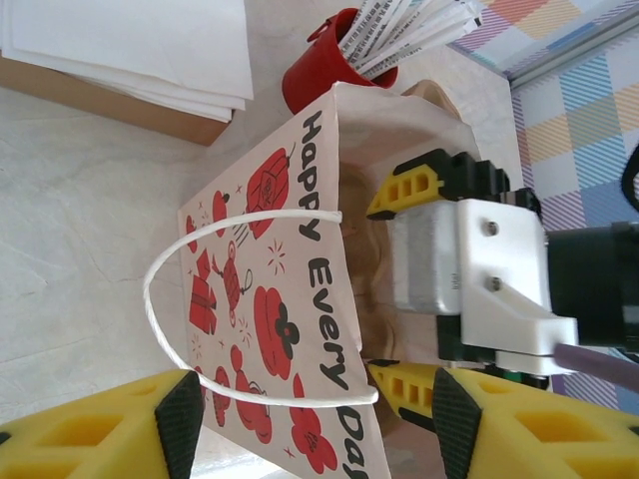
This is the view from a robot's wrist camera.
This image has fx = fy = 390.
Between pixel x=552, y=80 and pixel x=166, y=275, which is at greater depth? pixel x=552, y=80
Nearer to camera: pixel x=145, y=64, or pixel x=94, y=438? pixel x=94, y=438
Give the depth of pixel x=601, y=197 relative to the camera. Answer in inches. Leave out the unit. 30.4
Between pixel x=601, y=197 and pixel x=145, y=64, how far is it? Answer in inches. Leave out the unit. 33.2
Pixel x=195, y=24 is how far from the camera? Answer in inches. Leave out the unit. 15.0
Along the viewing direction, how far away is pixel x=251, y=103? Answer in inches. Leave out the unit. 18.8
